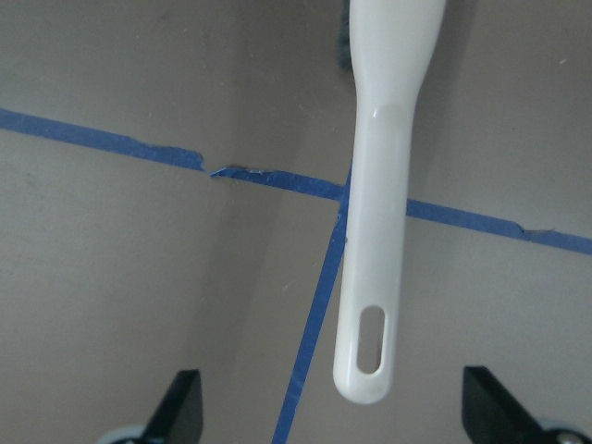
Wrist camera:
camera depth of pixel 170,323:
10.2 inches
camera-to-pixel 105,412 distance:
10.8 inches
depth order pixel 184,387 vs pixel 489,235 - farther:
Pixel 489,235
